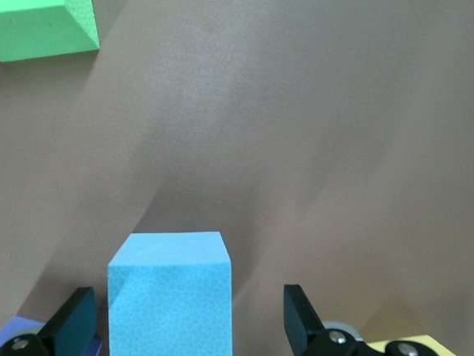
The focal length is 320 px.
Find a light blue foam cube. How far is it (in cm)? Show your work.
Pixel: (169, 279)
Opposite edges: (108, 302), (230, 302)
Size in the image = 230 − 108 = 122 px
Physical size ≈ 5.8 cm
Distance = focal length × physical size ÷ size in the image = 320 × 5.8 ÷ 122 = 15.2 cm
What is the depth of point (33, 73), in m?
0.20
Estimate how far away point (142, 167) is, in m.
0.21
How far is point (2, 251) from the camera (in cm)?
20.6
